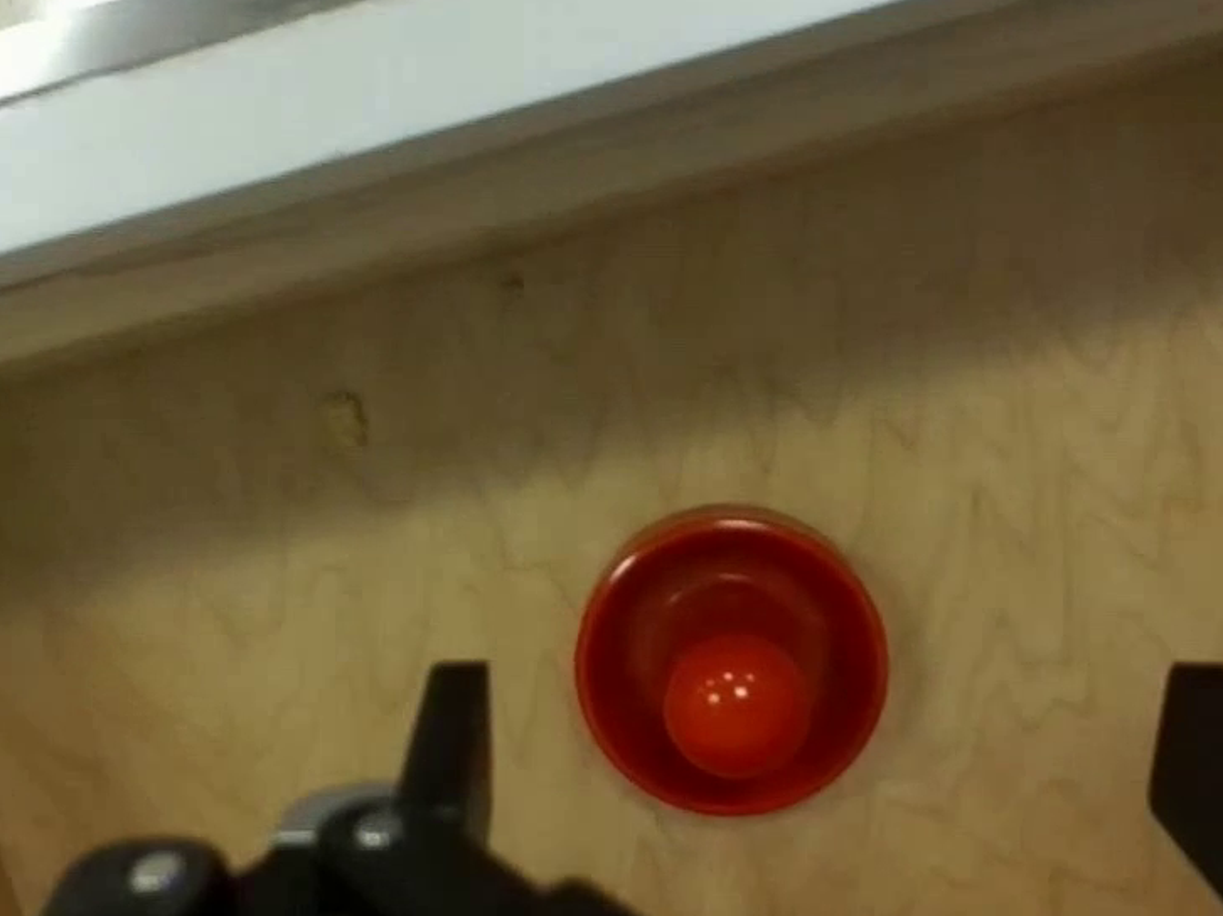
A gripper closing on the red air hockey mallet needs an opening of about 7.5 centimeters.
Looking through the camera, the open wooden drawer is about 30.7 centimeters away.
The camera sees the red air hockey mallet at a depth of 27.0 centimeters.
